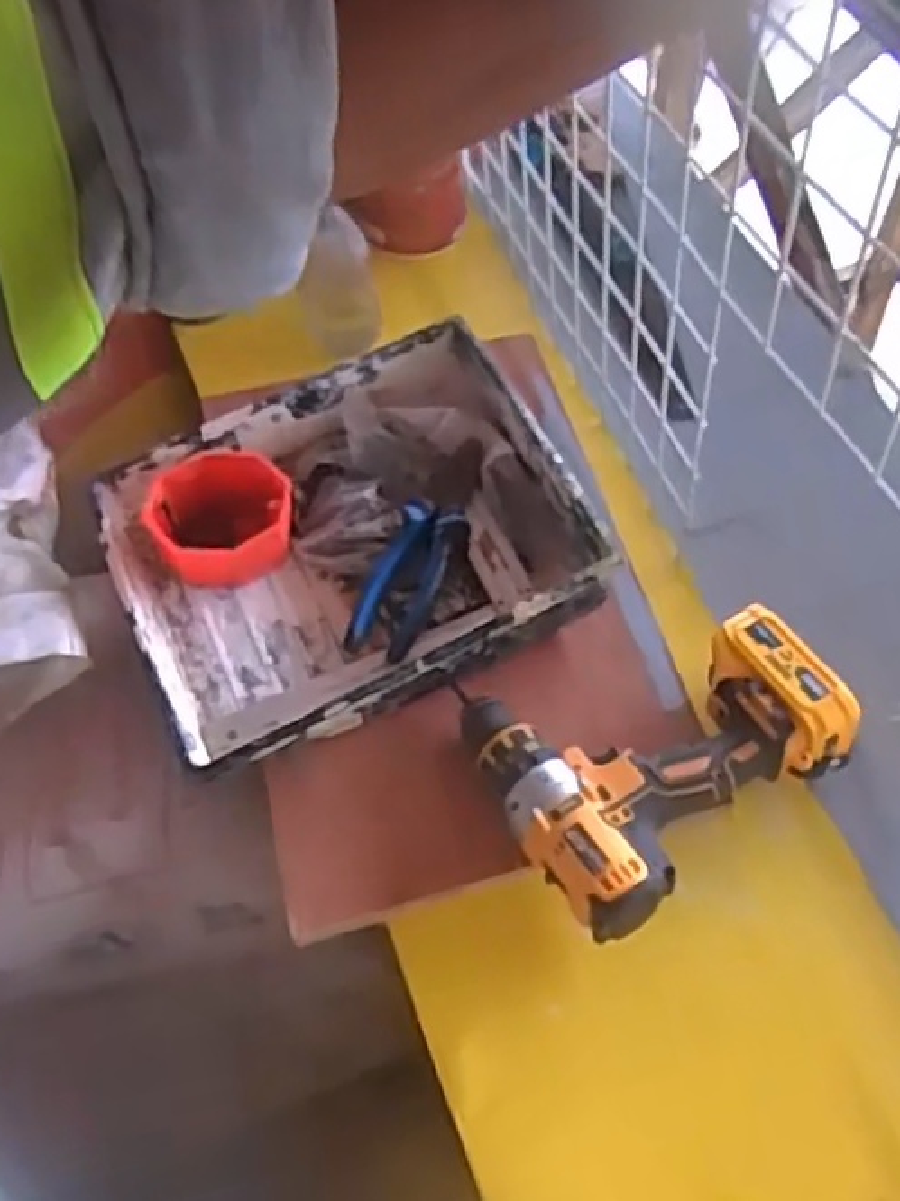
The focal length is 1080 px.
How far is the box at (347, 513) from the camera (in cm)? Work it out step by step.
Edge pixels: (136, 643), (557, 450)
Real size ≈ 35.4 cm
Size in the image = √((557 - 136)² + (643 - 450)²) = 463 px
Distance from the camera = focal length · real size / size in the image = 1080 · 35.4 / 463 = 82.6 cm
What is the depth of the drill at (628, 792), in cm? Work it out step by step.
Edge pixels: (514, 841), (786, 623)
Real size ≈ 23.9 cm
Size in the image = √((786 - 514)² + (841 - 623)²) = 349 px
Distance from the camera = focal length · real size / size in the image = 1080 · 23.9 / 349 = 74.0 cm
